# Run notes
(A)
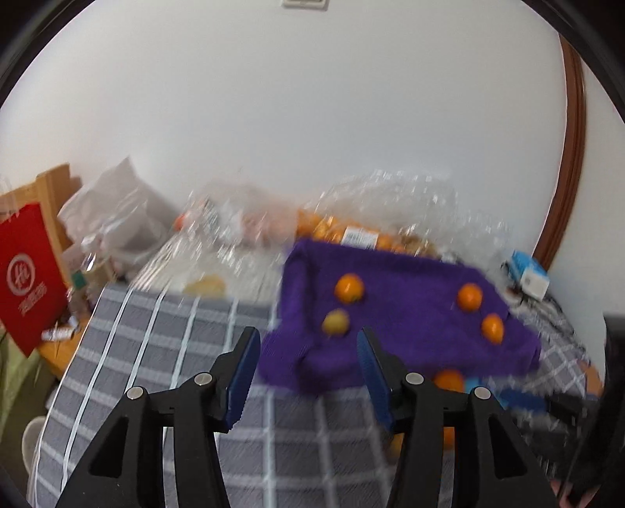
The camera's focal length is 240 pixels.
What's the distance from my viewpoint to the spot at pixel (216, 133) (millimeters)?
~400mm.
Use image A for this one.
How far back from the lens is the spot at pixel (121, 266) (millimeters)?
~369mm.
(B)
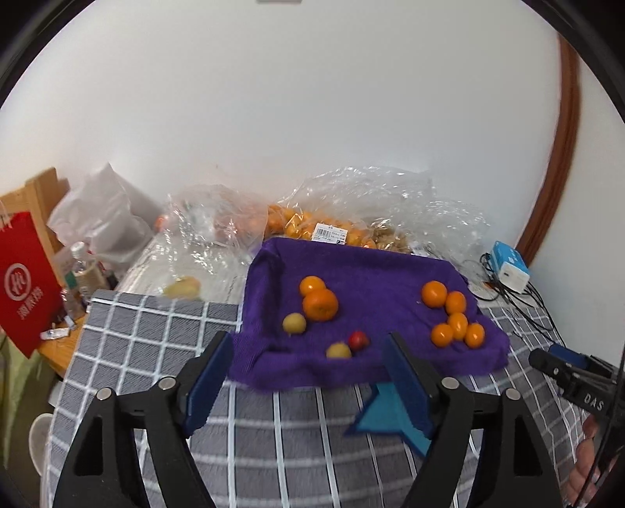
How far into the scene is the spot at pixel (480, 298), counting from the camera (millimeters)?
~382mm.
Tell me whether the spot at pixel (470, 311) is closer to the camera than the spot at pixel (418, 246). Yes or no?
Yes.
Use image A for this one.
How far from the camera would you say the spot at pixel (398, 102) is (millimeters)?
~358mm.
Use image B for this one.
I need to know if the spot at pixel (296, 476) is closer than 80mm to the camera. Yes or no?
No.
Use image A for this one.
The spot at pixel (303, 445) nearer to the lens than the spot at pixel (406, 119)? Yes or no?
Yes.
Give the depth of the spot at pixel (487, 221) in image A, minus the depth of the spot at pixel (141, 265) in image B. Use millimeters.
80mm.
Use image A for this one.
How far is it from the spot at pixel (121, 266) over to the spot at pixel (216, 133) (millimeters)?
~325mm.
